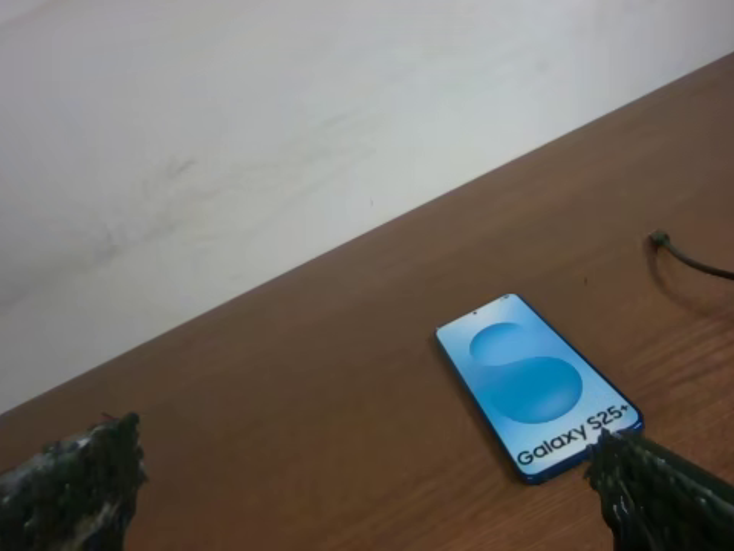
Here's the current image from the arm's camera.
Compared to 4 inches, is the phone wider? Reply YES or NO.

NO

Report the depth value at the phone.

12.0 inches

